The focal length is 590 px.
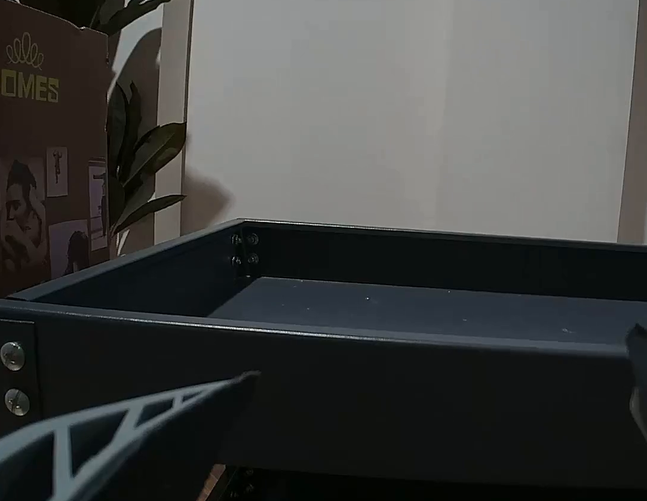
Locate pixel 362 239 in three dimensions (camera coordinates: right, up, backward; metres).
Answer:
(0.034, 0.010, -0.565)

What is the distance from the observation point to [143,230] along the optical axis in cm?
169.8

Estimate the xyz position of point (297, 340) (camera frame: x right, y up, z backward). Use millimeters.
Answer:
(-11, -34, -224)

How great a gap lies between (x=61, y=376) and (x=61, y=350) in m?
0.011

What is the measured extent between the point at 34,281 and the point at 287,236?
26.8cm

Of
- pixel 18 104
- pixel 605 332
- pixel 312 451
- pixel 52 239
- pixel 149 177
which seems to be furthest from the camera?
pixel 149 177

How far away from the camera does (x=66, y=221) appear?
0.375 metres

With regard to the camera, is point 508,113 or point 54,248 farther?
point 508,113

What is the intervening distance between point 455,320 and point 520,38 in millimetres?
1250

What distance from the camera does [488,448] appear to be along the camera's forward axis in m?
0.220

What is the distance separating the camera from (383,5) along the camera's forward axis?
1.686 metres

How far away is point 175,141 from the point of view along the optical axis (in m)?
1.559

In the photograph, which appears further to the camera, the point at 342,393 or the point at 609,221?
the point at 609,221

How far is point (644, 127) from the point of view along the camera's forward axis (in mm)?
1618

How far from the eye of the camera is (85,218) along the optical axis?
0.395 metres

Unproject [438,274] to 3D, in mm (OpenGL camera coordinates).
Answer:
(107, -25, -554)

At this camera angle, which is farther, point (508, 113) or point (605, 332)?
point (508, 113)

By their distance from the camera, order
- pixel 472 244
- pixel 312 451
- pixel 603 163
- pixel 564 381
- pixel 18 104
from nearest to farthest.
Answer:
1. pixel 564 381
2. pixel 312 451
3. pixel 18 104
4. pixel 472 244
5. pixel 603 163

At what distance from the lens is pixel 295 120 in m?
1.779

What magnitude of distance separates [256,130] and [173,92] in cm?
25.9

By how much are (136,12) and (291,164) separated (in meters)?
0.603

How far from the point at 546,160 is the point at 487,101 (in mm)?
229

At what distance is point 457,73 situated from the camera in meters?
1.499
